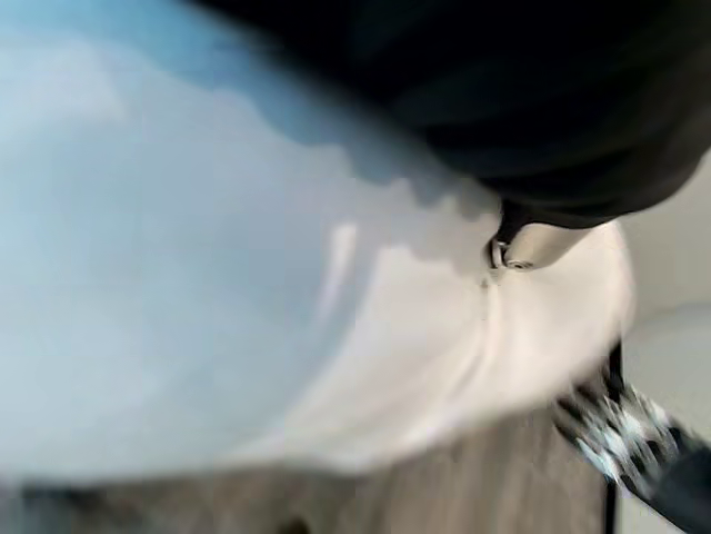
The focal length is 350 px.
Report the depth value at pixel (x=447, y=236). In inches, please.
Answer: Roughly 3.9 inches
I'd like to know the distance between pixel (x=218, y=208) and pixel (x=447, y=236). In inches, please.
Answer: Roughly 2.4 inches
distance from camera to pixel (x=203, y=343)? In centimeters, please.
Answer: Roughly 7.9 centimeters
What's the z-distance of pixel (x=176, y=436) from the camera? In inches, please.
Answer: Roughly 3.5 inches
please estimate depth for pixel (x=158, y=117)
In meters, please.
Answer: Roughly 0.067 meters
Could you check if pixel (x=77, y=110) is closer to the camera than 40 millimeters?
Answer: Nope
